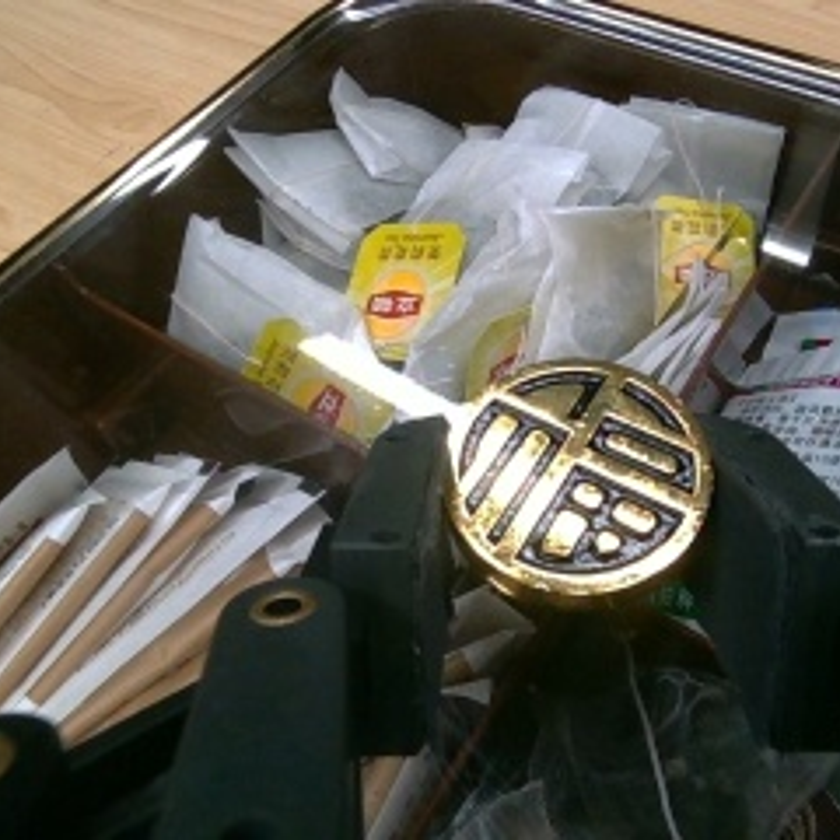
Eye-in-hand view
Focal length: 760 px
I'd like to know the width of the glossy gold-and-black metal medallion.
Best guess: 1.1 inches.

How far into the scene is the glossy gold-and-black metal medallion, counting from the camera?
Around 3.3 inches.

